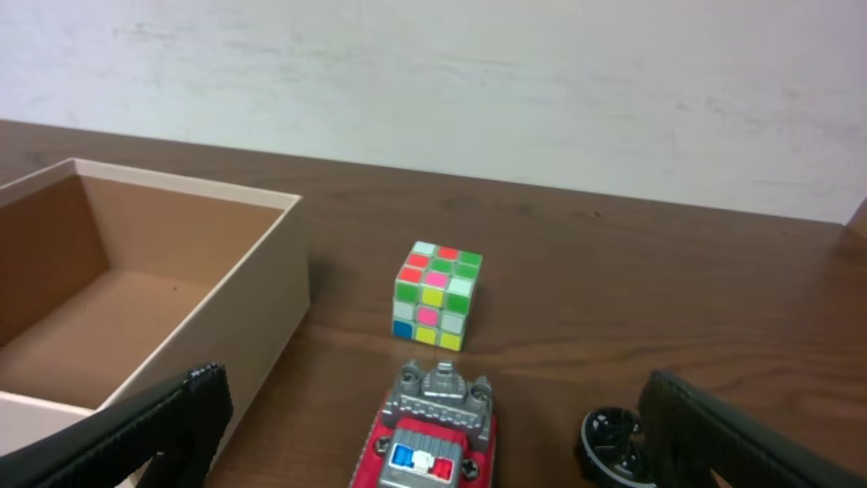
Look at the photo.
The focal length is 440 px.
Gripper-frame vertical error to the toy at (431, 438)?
7.8 cm down.

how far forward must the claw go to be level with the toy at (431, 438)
6.0 cm forward.

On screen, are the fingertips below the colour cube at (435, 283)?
Yes.

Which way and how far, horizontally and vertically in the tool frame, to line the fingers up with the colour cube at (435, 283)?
0.3 cm right and 8.5 cm down.

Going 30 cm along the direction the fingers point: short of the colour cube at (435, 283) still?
no

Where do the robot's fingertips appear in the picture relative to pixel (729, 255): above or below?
Below.

